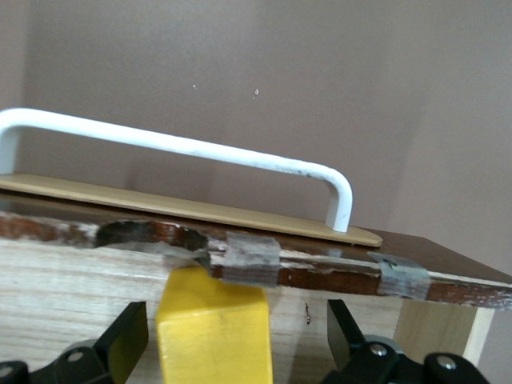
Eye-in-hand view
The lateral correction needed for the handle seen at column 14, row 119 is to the left.
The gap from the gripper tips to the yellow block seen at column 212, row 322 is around 35 millimeters.
